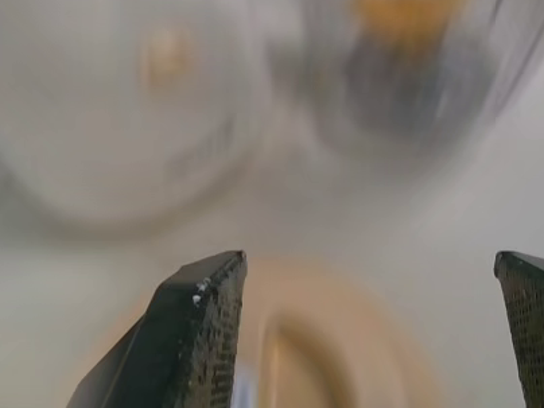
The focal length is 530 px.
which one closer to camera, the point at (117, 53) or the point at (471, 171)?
The point at (117, 53)
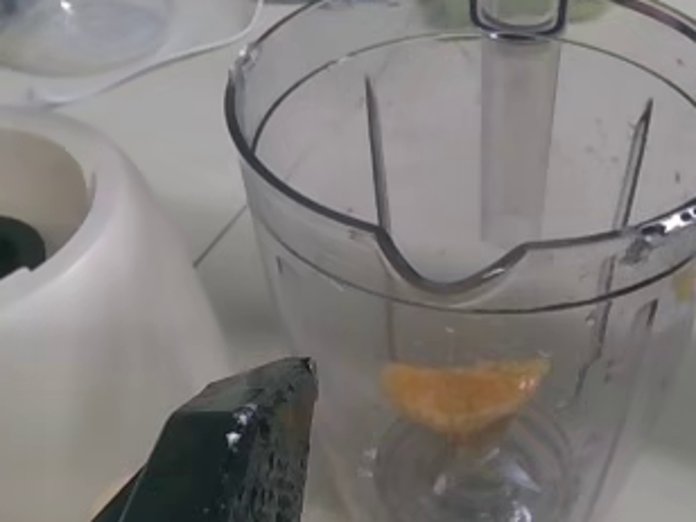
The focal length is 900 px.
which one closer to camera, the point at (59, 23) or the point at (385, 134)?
The point at (385, 134)
